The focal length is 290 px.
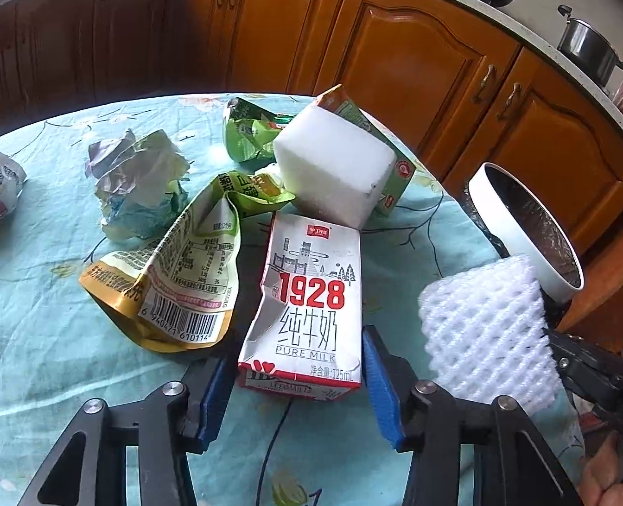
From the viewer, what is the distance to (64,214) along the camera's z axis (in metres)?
0.136

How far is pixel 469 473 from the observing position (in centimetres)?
10.3

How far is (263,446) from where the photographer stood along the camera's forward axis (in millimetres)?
100

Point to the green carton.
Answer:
(396, 177)

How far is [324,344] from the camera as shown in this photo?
104 mm

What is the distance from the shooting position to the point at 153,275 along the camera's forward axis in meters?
0.097

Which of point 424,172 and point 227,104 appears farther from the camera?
point 424,172

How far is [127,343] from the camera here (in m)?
0.108

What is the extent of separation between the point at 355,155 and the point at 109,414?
5.08 inches

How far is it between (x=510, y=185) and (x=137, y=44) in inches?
57.62

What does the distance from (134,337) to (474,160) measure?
76.2cm

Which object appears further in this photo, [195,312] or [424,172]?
[424,172]

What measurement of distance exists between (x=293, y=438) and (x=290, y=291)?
66mm

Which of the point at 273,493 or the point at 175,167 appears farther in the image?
the point at 175,167

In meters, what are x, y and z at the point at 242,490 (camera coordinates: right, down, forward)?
(-0.027, 0.097, 0.084)

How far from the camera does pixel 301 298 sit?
114 millimetres

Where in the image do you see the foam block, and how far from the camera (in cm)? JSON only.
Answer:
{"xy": [332, 175], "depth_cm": 11.2}

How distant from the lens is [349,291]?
120mm

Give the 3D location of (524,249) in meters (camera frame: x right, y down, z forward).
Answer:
(0.199, -0.004, 0.212)
